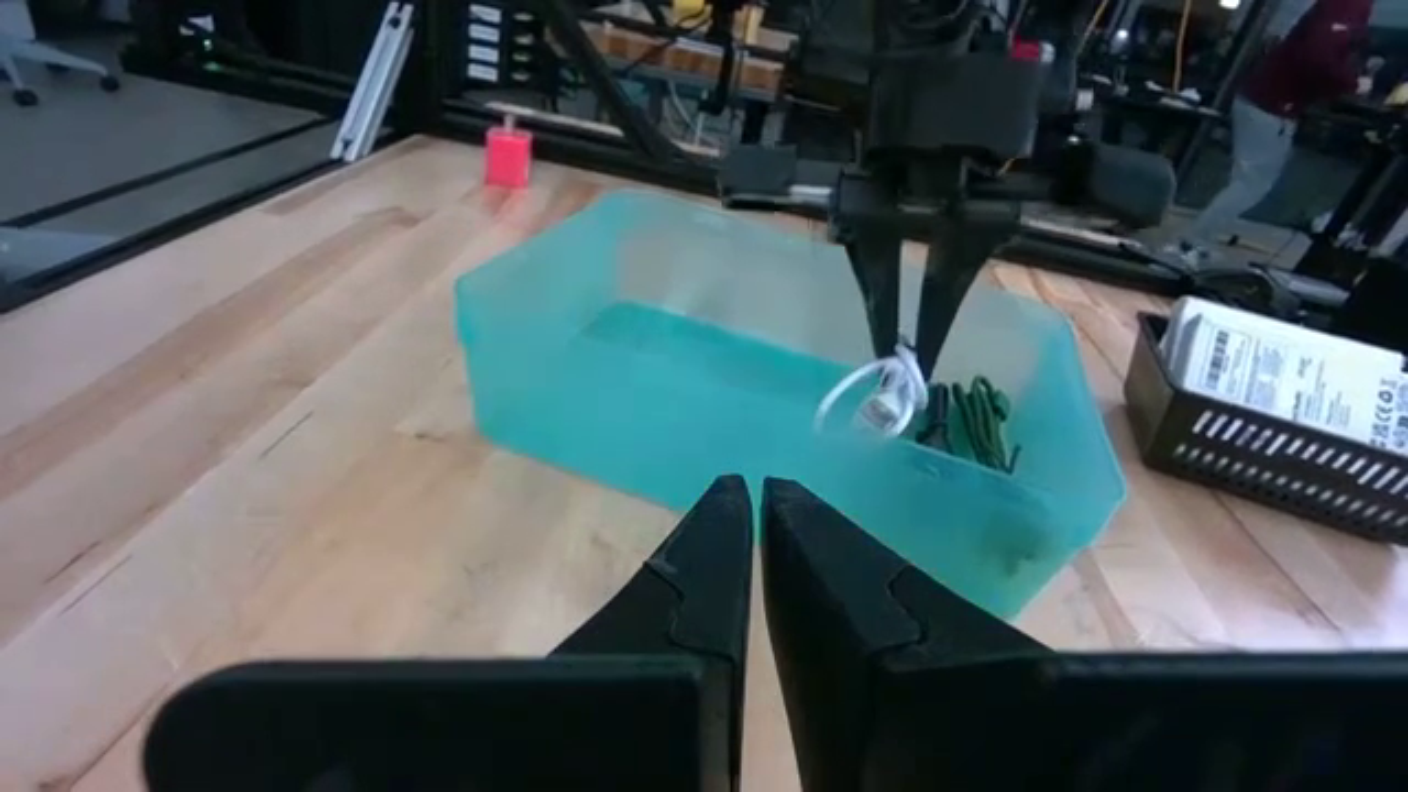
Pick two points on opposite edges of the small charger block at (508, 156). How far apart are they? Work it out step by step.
Actual size ~ 5.7 cm
Opposite edges: (506, 185), (511, 117)
Size in pixels = sqrt((511 - 506)**2 + (185 - 117)**2) = 68 px
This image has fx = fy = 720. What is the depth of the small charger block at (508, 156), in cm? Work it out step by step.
Depth = focal length * actual size / size in pixels = 720 * 5.7 / 68 = 60.4 cm
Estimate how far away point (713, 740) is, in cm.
3.5
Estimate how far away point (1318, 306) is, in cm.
318.7
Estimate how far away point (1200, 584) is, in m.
0.308
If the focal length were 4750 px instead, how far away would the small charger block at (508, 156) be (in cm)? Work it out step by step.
Depth = focal length * actual size / size in pixels = 4750 * 5.7 / 68 = 398.2 cm
